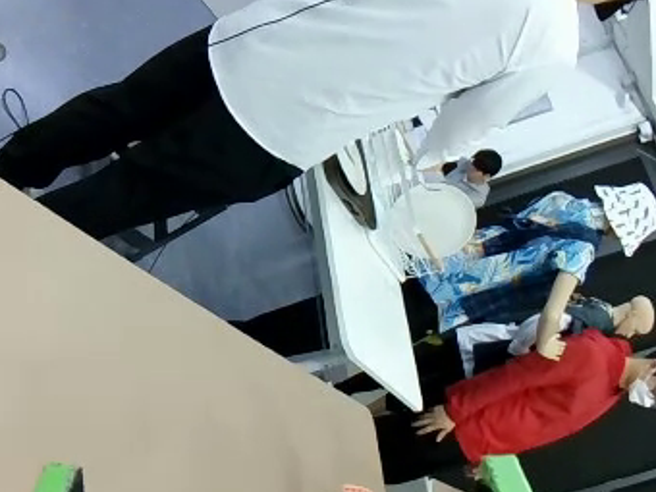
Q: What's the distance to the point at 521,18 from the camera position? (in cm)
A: That's 106.4 cm.
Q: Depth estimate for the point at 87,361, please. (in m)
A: Estimated at 0.607 m.
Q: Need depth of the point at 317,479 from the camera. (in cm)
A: The depth is 101.0 cm.
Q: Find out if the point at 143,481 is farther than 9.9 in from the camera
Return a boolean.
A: true
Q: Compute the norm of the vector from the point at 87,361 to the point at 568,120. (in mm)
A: About 4600 mm.
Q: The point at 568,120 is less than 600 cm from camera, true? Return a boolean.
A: true
